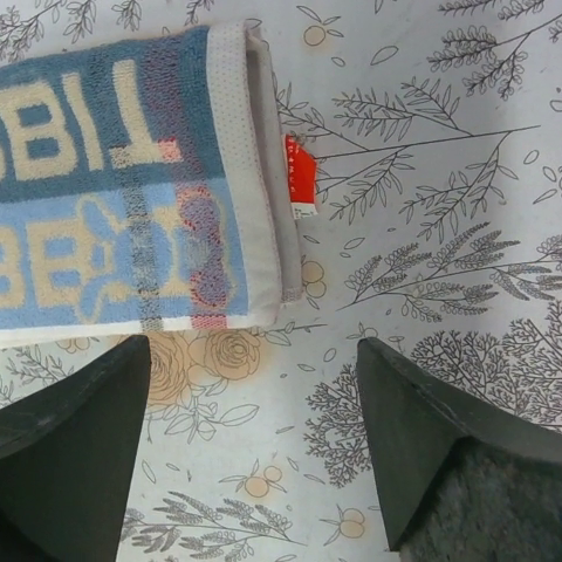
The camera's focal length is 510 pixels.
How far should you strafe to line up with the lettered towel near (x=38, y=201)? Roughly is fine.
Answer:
left by 10 cm
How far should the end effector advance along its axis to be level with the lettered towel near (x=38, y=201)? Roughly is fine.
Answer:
10 cm
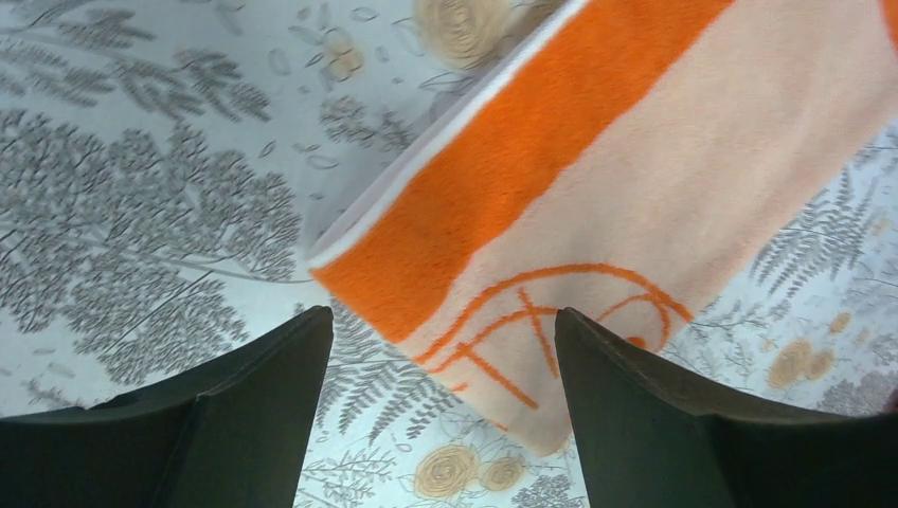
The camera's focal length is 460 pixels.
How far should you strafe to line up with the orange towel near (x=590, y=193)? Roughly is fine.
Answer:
right by 7 cm
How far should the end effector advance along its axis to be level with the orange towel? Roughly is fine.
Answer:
8 cm
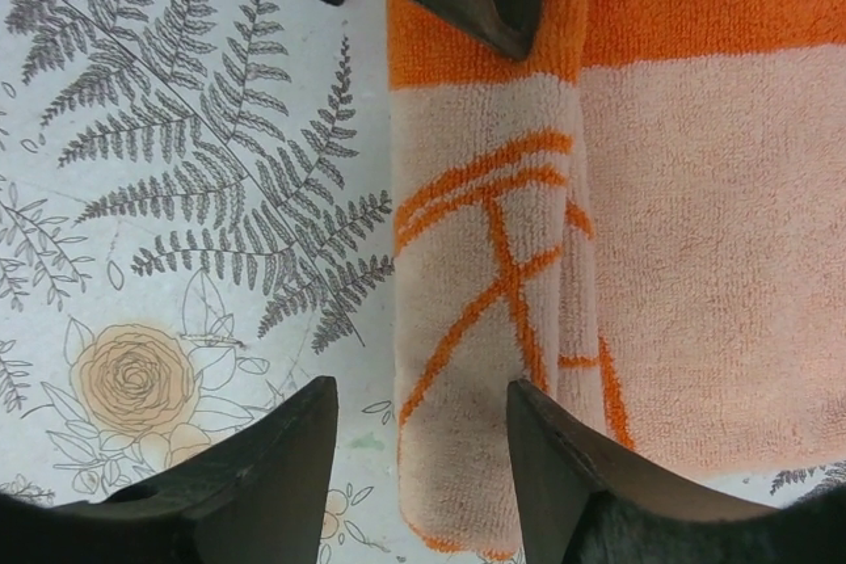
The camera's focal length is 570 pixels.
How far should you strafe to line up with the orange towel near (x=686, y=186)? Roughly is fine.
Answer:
right by 8 cm
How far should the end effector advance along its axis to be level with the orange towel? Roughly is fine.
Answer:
6 cm
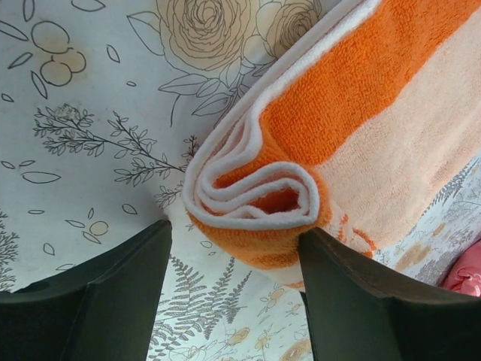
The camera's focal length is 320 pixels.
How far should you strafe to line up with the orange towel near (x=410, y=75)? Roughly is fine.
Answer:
right by 10 cm
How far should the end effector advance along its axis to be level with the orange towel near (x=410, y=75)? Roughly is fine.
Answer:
7 cm
